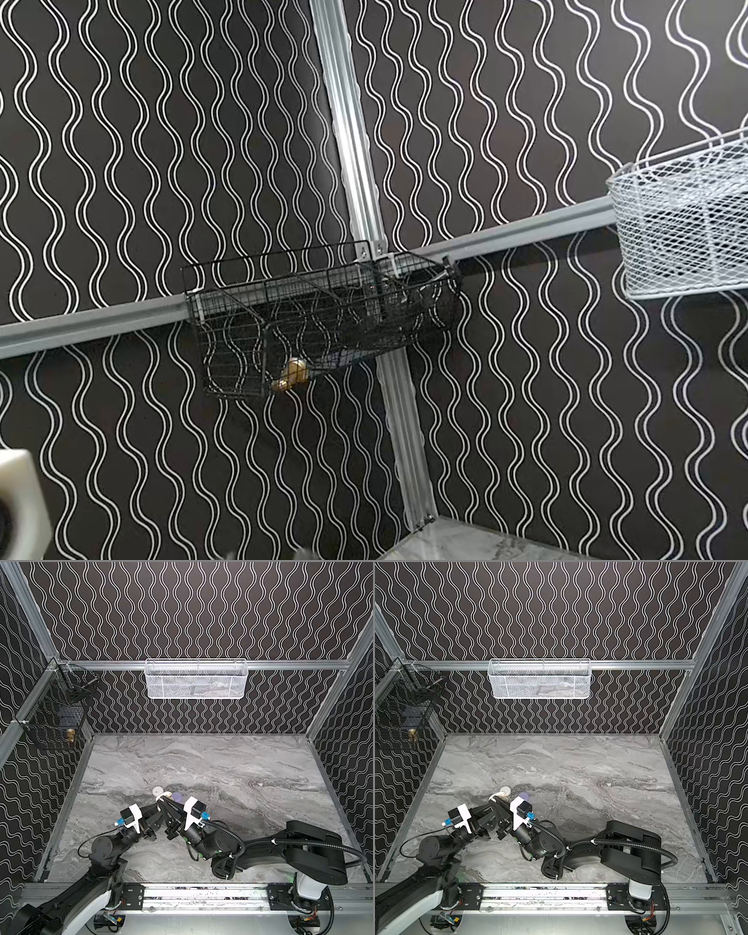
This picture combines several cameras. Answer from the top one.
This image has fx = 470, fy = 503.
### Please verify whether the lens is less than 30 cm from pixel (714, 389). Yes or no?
no

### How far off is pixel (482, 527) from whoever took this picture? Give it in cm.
~75.9 cm

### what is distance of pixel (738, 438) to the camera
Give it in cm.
~57.8 cm

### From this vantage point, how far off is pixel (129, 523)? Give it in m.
~0.471 m

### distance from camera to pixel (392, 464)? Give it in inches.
~32.2 in

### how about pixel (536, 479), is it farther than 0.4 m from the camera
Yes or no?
yes

